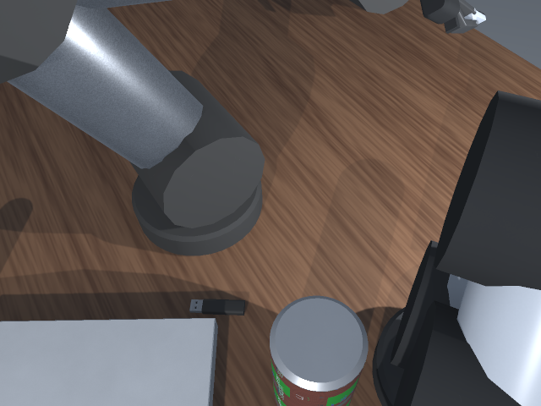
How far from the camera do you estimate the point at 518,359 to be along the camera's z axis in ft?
0.689

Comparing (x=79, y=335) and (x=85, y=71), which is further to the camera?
(x=79, y=335)

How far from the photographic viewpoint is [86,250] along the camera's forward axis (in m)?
0.505

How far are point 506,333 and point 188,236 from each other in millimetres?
321

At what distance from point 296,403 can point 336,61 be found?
0.513 m

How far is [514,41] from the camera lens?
7.213 ft

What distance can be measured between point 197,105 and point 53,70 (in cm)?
14.1

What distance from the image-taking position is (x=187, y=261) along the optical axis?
1.615ft

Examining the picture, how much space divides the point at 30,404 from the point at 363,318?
0.300 metres

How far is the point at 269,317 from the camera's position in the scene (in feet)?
1.480

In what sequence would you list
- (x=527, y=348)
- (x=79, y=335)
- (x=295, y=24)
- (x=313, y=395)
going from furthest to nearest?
(x=295, y=24) → (x=79, y=335) → (x=313, y=395) → (x=527, y=348)

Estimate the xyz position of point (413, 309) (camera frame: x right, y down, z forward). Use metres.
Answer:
(0.089, 0.066, 0.292)

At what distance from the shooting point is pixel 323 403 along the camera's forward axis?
31.5 cm

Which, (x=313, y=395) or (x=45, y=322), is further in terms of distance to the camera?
(x=45, y=322)

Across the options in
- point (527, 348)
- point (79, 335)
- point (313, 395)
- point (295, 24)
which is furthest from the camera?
point (295, 24)

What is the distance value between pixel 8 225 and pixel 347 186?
0.388 m

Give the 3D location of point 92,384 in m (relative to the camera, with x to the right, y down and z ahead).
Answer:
(-0.151, 0.154, 0.396)

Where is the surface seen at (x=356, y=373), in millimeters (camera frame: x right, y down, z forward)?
(55, 109, 299)

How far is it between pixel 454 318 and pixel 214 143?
0.236m

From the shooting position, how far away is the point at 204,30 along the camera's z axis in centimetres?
75.6

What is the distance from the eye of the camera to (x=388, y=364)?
1.264 feet

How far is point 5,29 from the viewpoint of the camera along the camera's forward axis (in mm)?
246

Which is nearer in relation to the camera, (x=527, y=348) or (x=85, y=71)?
(x=527, y=348)
